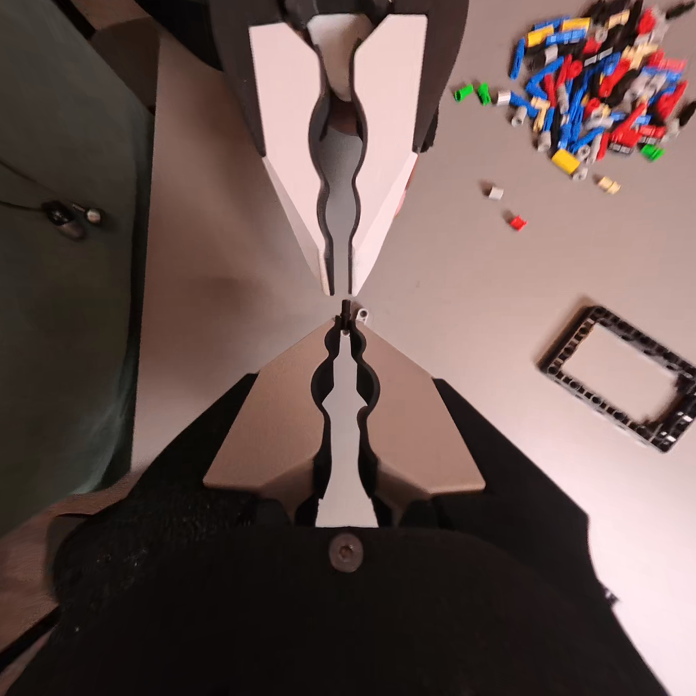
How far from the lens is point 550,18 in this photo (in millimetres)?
203

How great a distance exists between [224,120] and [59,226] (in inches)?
5.60

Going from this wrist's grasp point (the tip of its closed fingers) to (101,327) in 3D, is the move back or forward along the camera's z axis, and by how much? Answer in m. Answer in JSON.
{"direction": "forward", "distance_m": 0.051}

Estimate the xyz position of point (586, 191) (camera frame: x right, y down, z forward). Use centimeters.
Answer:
(16.3, -10.7, 19.9)

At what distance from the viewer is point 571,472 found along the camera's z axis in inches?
7.76

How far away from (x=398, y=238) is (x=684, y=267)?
0.19 meters

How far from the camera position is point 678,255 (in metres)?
0.19

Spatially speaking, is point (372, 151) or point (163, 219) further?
point (163, 219)

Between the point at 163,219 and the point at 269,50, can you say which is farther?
the point at 163,219

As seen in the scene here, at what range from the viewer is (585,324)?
0.19 meters

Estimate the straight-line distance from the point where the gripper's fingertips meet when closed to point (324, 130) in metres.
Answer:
0.11

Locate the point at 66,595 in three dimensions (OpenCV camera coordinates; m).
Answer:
(-0.207, 0.182, 0.215)

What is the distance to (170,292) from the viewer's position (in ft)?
0.77

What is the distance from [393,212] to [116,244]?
205mm

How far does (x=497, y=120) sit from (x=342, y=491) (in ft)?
0.94

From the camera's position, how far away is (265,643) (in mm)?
40

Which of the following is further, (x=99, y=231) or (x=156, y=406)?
(x=156, y=406)

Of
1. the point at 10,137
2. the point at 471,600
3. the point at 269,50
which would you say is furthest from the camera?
the point at 10,137

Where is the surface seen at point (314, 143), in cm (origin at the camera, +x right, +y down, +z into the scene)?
(-1.4, -8.7, 12.4)

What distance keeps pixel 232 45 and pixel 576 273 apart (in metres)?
0.23

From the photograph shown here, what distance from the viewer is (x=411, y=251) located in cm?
21.2

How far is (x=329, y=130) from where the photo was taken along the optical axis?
22.0 cm

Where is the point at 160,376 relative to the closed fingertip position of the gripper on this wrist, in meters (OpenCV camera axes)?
(-0.150, 0.037, 0.080)

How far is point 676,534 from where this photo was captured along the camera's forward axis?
189 mm

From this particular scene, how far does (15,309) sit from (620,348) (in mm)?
365

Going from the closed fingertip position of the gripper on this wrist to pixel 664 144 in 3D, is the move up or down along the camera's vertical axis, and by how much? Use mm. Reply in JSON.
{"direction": "up", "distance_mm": 121}

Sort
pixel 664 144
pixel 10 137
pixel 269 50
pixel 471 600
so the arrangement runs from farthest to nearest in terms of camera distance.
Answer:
pixel 664 144 > pixel 10 137 > pixel 269 50 > pixel 471 600
